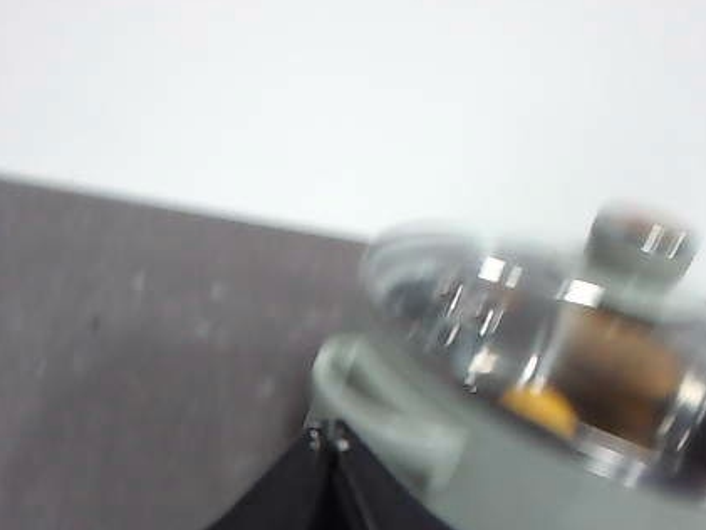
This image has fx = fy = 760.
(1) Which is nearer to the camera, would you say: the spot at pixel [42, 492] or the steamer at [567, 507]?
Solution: steamer at [567, 507]
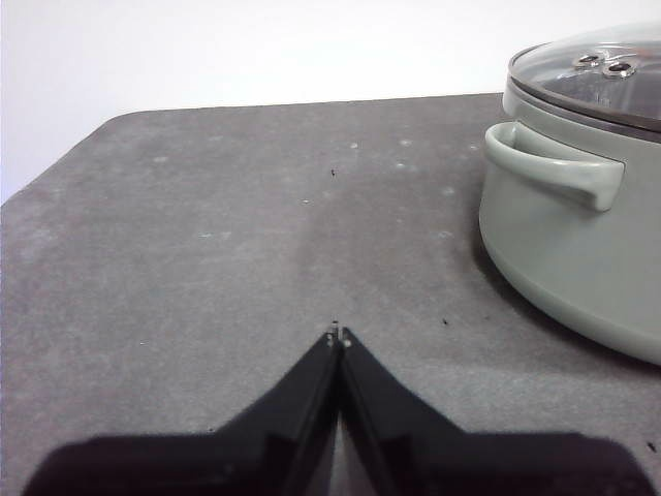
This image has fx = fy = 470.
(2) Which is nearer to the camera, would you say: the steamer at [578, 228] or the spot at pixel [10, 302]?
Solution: steamer at [578, 228]
